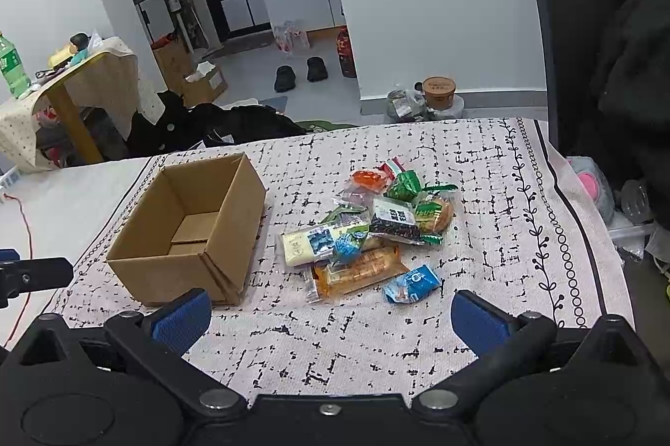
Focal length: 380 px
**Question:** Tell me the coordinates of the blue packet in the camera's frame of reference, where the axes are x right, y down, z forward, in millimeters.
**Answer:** 89, 88, 390

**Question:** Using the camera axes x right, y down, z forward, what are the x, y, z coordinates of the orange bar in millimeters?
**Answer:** 34, 78, 416

